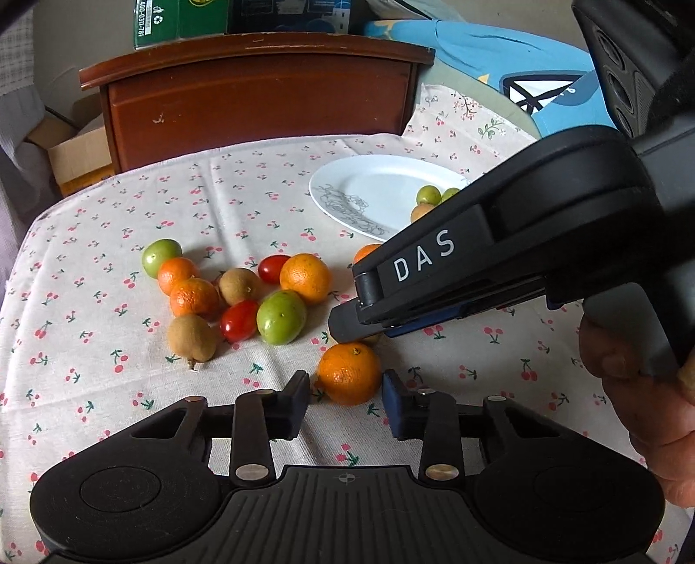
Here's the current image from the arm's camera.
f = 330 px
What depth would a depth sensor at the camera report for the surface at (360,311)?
About 10.1 cm
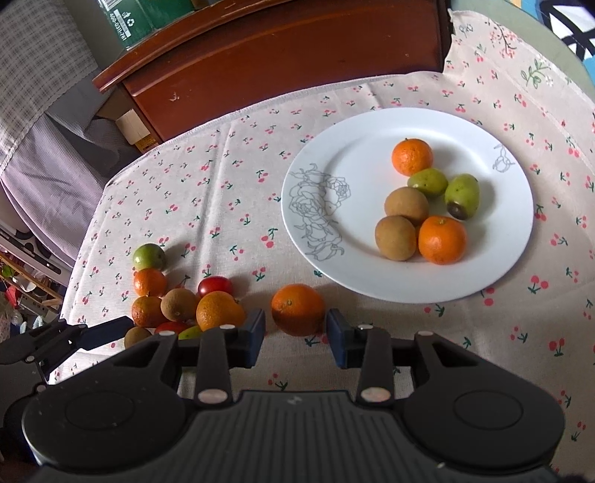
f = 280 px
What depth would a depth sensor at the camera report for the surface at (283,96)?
About 32.9 cm
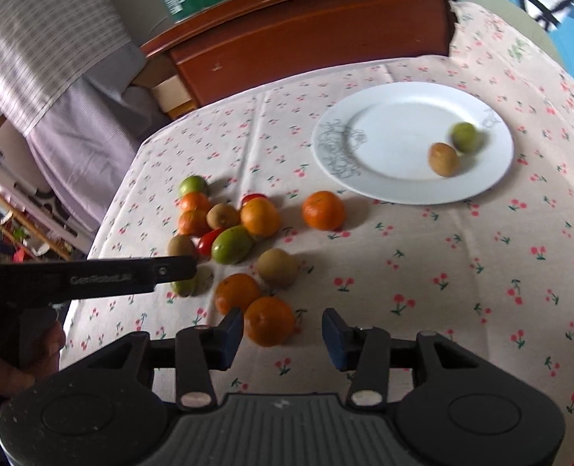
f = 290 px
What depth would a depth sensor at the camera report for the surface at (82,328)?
About 25.4 cm
